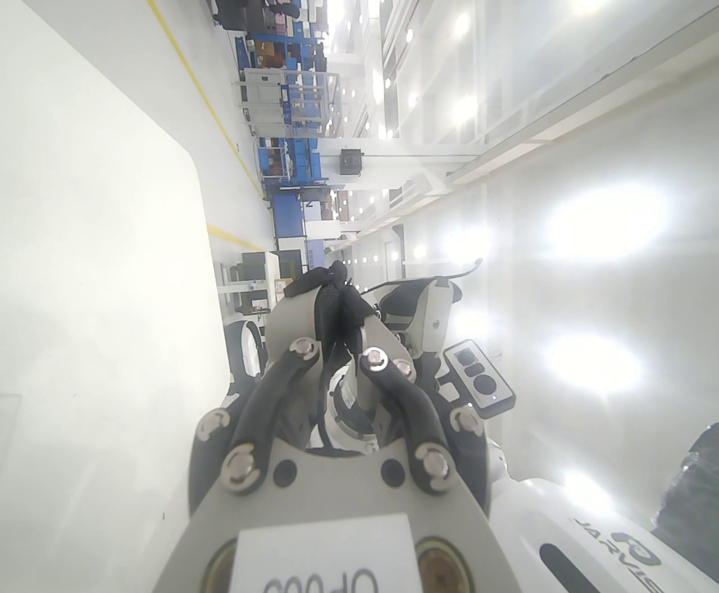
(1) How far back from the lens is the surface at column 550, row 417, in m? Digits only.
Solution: 3.336
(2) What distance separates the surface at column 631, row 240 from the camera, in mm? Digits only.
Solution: 2025
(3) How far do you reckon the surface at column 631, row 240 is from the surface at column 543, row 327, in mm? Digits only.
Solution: 1459
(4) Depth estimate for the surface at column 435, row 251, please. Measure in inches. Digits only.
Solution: 214.7
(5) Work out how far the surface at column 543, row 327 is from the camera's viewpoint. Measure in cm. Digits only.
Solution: 318.5
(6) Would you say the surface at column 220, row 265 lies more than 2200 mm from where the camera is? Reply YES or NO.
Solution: YES
